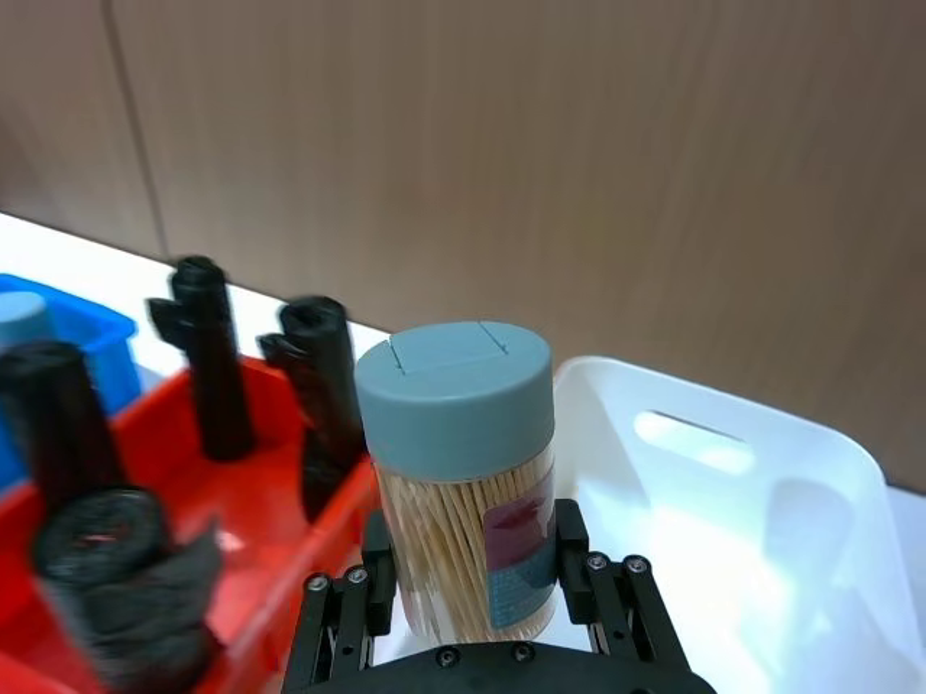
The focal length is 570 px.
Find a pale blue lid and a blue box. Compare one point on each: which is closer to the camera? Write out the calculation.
Pale blue lid: pixel (455, 396), depth ≈ 11.3 cm
Blue box: pixel (102, 331), depth ≈ 48.6 cm
Comparison: 11.3 < 48.6
Answer: pale blue lid
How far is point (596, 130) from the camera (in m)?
0.43
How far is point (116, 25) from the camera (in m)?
0.55
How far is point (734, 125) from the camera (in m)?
0.39
